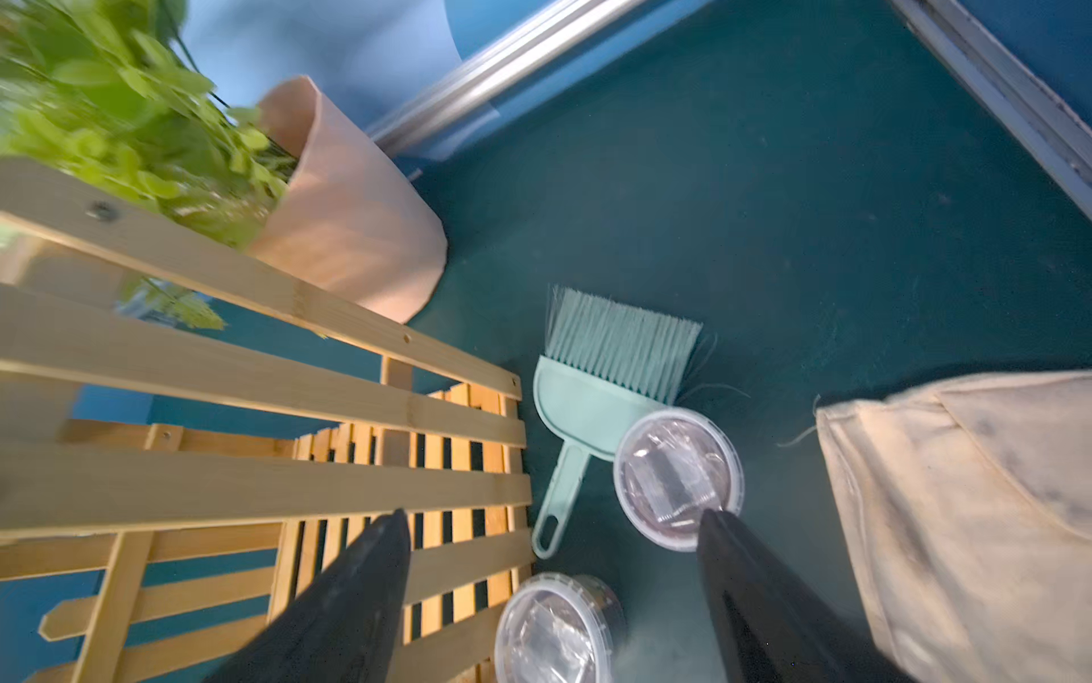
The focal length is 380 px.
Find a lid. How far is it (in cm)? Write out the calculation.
Pixel: (677, 461)
Opposite edges: (628, 517), (724, 435)
Apparent span = √((724 - 628)² + (517 - 435)²) = 126 px
Physical span ≈ 6.8 cm
Depth = focal length · physical span / apparent span = 380 · 6.8 / 126 = 20.5 cm
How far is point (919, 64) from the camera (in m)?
0.291
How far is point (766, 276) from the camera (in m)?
0.289
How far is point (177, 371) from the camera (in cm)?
13.5
